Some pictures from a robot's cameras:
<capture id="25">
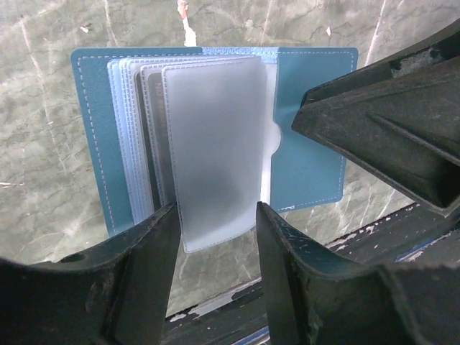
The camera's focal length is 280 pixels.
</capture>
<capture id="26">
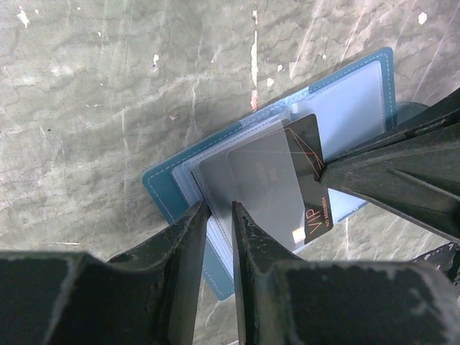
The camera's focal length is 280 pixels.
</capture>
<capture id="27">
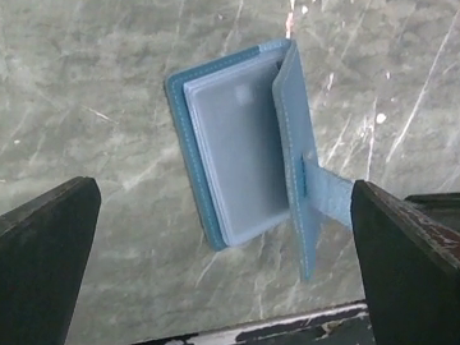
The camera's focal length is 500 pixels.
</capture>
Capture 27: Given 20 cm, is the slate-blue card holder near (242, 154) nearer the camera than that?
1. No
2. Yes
1
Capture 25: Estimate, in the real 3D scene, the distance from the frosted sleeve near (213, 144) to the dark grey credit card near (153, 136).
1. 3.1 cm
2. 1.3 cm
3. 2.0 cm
1
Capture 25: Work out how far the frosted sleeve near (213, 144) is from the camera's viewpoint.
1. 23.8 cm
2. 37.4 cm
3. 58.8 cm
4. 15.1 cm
4
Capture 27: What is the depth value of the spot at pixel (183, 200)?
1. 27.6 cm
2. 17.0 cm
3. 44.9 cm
1
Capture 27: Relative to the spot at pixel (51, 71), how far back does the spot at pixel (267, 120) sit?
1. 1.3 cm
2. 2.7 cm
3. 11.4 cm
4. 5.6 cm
4
